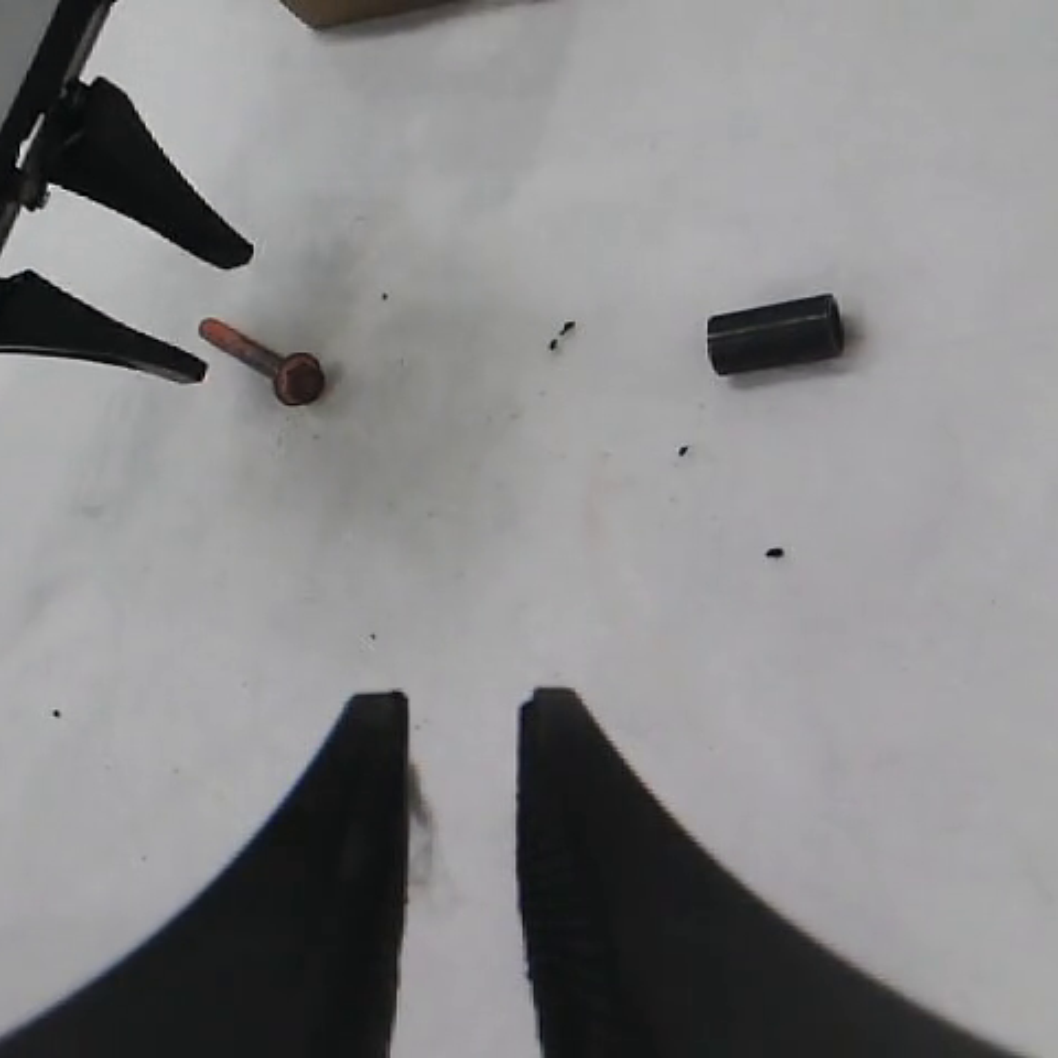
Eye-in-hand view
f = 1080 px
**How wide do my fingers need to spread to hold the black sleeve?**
0.7 inches

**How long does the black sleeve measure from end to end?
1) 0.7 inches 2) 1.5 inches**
2

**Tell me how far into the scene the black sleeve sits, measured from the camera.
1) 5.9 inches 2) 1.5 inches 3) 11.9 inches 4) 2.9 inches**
3

